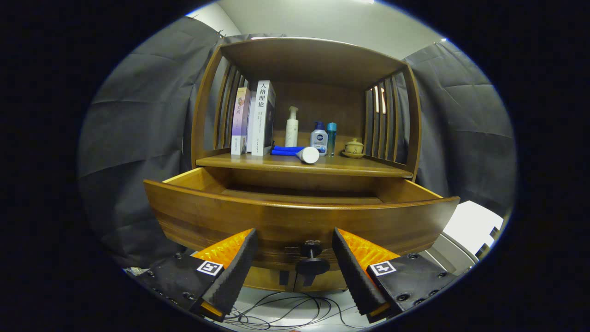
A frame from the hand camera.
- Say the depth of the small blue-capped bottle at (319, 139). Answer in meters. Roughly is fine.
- 0.51 meters.
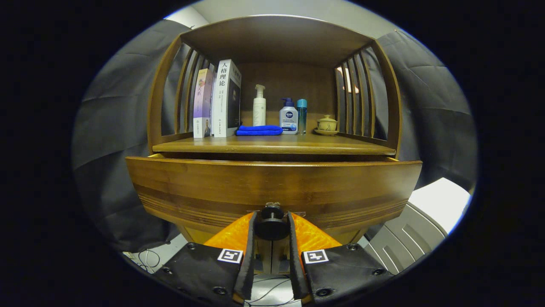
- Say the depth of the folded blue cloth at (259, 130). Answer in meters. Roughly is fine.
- 0.38 meters.
